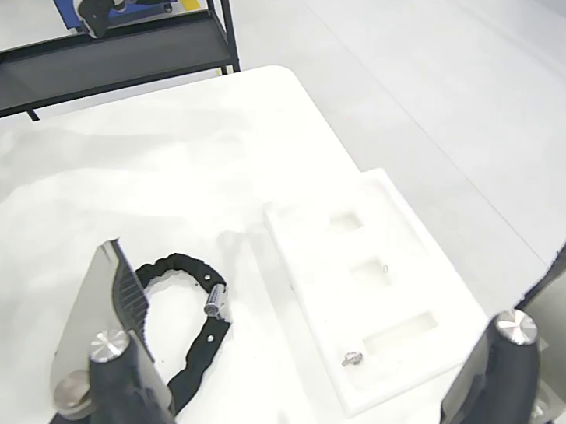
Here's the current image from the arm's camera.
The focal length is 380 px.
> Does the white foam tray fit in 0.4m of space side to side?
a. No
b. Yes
b
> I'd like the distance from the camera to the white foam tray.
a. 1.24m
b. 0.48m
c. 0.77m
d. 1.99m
b
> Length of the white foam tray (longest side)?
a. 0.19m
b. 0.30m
b
